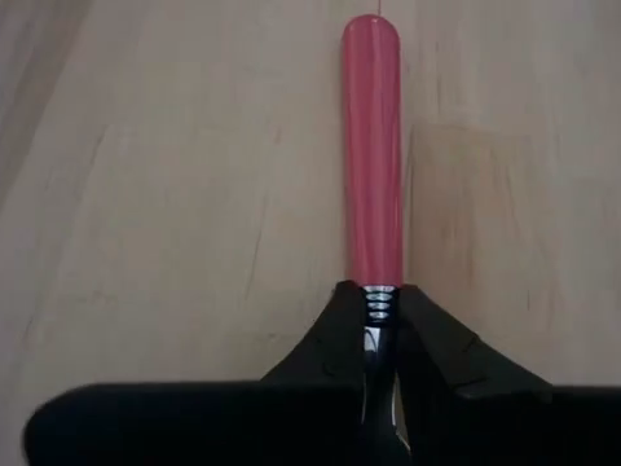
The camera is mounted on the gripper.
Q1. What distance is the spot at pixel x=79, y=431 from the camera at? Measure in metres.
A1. 0.037 metres

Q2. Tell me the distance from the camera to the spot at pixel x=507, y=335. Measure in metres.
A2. 0.099 metres

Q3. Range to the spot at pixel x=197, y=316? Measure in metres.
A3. 0.099 metres

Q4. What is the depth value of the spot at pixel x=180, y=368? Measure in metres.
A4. 0.096 metres

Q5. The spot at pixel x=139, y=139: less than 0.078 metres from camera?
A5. Nope

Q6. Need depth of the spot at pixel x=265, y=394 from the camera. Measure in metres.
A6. 0.035 metres

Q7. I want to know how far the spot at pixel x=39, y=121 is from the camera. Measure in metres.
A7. 0.114 metres

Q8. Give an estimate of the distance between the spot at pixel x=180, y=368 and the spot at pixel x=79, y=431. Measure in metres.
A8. 0.060 metres

